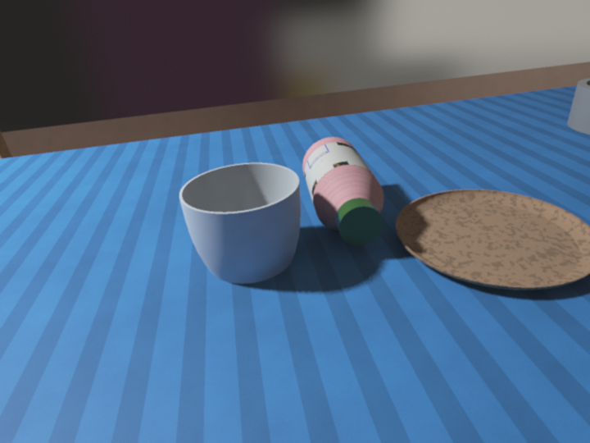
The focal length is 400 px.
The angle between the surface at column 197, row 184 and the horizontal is 90 degrees.
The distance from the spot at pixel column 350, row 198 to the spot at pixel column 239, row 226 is 83 millimetres.
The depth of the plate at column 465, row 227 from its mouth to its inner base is 7 millimetres.
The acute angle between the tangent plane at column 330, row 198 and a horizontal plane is 60 degrees.
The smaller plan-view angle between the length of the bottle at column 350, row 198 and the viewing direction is 3 degrees.
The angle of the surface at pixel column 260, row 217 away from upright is 0 degrees.
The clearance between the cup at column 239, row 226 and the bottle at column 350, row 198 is 16 millimetres.
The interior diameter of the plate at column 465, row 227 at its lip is 129 millimetres.
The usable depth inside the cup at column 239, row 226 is 54 millimetres.
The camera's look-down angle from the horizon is 29 degrees.
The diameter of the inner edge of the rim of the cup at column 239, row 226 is 76 millimetres.
